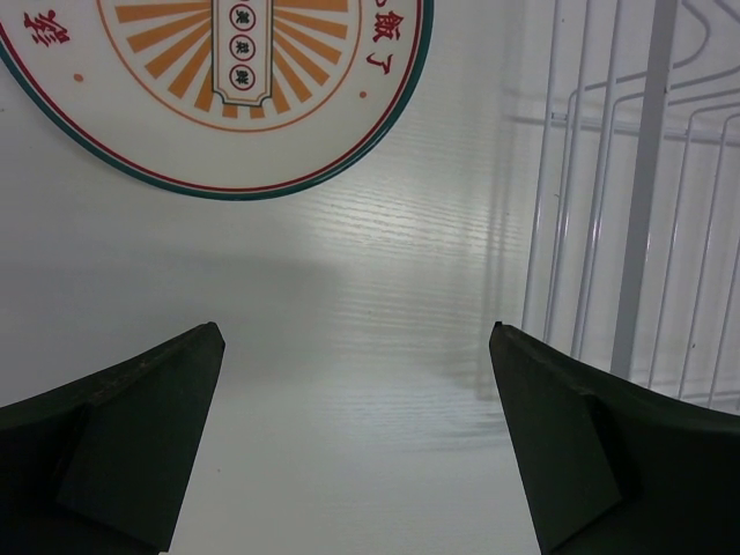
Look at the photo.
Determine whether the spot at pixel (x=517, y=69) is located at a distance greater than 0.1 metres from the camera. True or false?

true

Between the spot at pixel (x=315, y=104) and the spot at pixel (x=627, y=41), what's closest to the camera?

The spot at pixel (x=315, y=104) sits closer.

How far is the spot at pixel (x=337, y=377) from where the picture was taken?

Somewhere near 0.271 metres.

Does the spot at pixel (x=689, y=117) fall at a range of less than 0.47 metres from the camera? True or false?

true

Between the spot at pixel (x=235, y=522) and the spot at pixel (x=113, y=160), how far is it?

~0.212 metres

